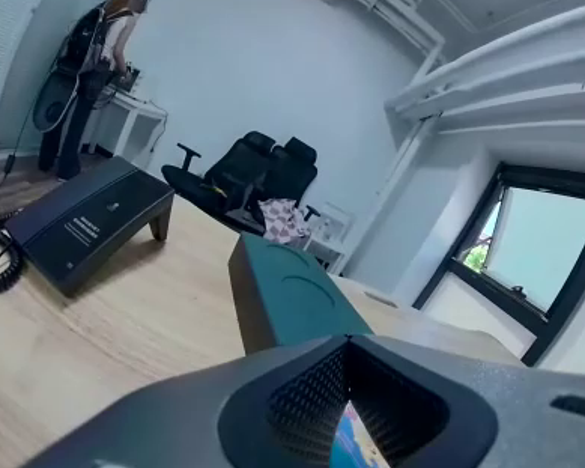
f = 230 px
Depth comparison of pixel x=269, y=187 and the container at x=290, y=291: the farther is pixel x=269, y=187.
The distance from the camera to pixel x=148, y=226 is 0.40 m.
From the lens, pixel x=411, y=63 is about 2.01 m away.
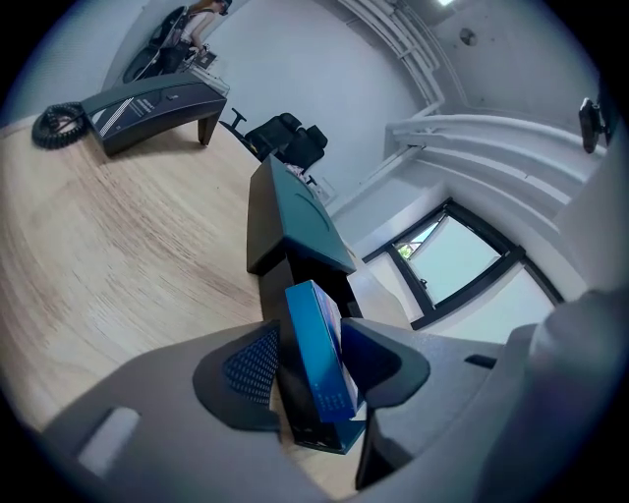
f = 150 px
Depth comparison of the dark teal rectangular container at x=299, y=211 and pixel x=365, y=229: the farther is pixel x=365, y=229.
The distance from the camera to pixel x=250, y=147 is 1.36 m.
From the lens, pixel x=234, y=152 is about 0.31 m away.
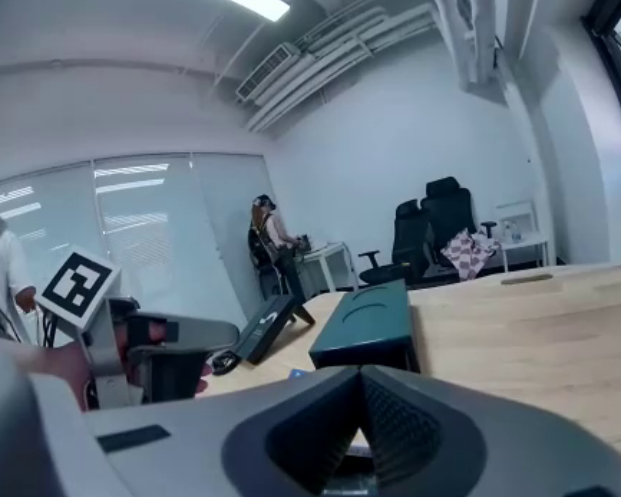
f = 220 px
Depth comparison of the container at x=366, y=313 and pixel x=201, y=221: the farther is pixel x=201, y=221.
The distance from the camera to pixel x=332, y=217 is 3.00 m.
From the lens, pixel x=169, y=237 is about 2.36 m away.
